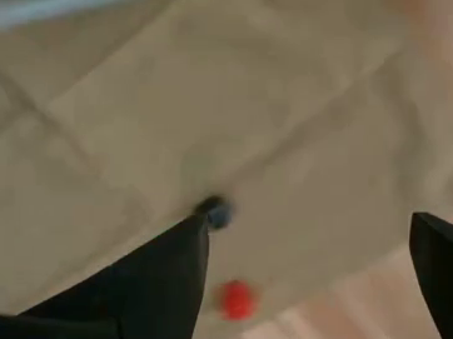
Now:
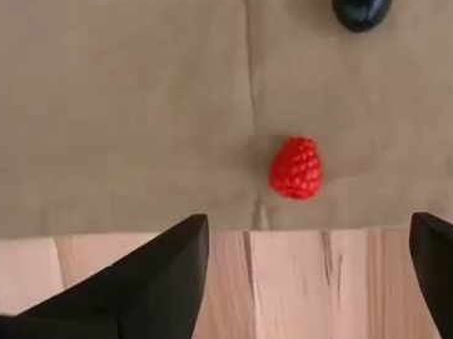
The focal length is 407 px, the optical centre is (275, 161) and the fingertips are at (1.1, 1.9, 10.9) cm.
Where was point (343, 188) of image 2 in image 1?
[269, 294]
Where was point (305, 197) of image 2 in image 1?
[250, 314]
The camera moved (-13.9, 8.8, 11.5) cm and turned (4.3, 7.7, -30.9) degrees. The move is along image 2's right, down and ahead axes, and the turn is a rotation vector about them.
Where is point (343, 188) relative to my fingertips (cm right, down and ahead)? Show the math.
Same point in image 1: (269, 294)
Lens distortion: small
Without the rotation = (269, 294) rotated by (-4.3, -7.7, 30.9) degrees = (136, 293)
Disparity in x = 136 - 343 = -207 px
Pixels from centre = 136 - 275 = -139 px
Depth = (focal length × move right - pixels from centre × move ahead) / disparity = (407 × (-13.9) - (-139) × 11.5) / (-207) = (-5657.3 - (-1598.5)) / (-207) = -4058.8 / (-207) = 19.6 cm
Right of the camera = (x - centre x) × depth / focal length = (343 - 275) × 19.6 / 407 = 3.3 cm
Down from the camera = (y - centre y) × depth / focal length = (188 - 161) × 19.6 / 407 = 1.3 cm
From the fingertips = (right, down, depth) - fingertips = (3.3, 1.3, 19.6) - (1.1, 1.9, 10.9) = (2.2, -0.6, 8.7) cm
Between the fingers? no
